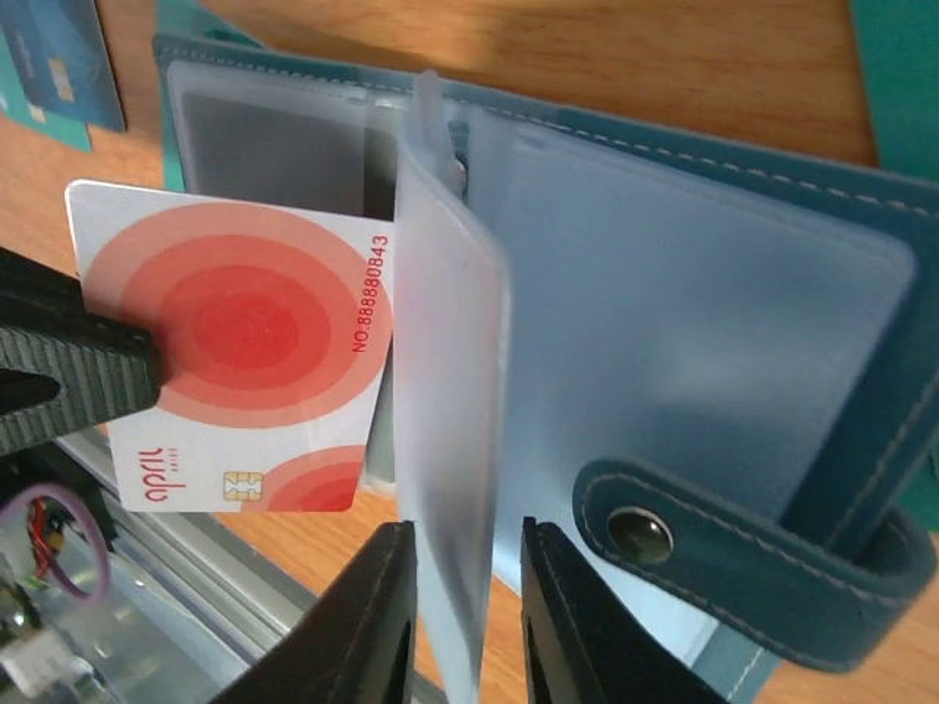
1. Along the gripper's axis, how far is the red-and-white card seen at (251, 351) ahead of the jaws? Reply in plain English.
The along-axis distance from the fingertips to the red-and-white card seen at (251, 351) works out to 0.028 m.
2. on the wrist cam picture how far up or down is the red-and-white card seen at (251, 351) from where the fingers aim
Reply in plain English.
To bring the jaws onto the red-and-white card seen at (251, 351) vertically in the wrist view, the gripper should travel 0.023 m up.
3. Sideways distance, fingertips to the red-and-white card seen at (251, 351)? Reply in plain English.
Relative to the jaws, the side-to-side position of the red-and-white card seen at (251, 351) is 0.042 m to the left.
